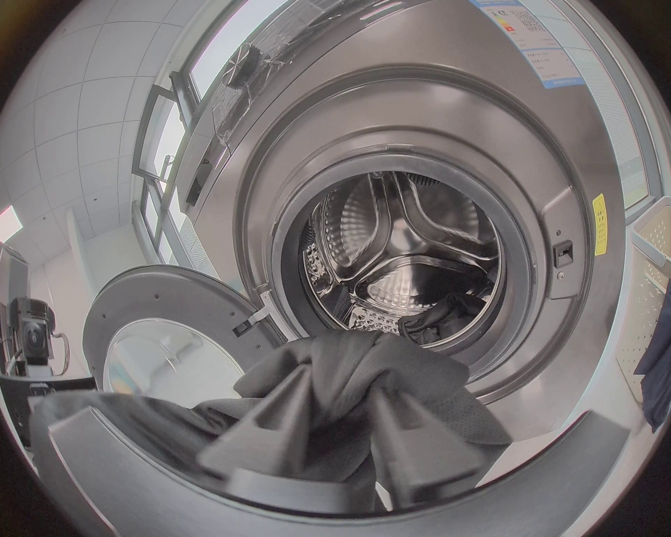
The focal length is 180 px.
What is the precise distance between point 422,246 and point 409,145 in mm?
333

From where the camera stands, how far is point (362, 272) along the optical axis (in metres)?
0.524

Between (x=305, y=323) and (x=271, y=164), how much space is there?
0.766 ft

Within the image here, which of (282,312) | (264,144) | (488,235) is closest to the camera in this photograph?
(264,144)

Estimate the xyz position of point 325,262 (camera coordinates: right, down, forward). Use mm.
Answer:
(-32, -18, 558)

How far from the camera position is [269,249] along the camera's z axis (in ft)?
0.766

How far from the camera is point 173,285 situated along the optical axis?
8.52 inches

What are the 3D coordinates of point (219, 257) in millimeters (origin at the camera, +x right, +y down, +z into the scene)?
(-211, -20, 295)

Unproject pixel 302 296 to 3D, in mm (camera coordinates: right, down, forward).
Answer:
(-57, 47, 301)

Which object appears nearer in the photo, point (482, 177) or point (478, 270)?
point (482, 177)

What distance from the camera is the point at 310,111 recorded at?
0.460ft

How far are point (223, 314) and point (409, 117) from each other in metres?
0.327

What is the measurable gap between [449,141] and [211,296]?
13.26 inches

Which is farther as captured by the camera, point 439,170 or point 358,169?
point 358,169

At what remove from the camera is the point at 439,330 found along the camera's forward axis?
1.109ft

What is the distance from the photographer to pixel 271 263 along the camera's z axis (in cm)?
24.2

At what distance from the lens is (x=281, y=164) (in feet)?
0.593

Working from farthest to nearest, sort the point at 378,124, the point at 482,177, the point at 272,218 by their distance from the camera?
the point at 272,218 → the point at 378,124 → the point at 482,177

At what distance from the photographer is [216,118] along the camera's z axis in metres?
0.167

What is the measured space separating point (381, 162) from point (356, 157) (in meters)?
0.023

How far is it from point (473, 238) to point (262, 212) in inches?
17.64

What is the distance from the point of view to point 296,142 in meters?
0.162

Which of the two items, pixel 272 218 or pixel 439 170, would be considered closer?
pixel 439 170
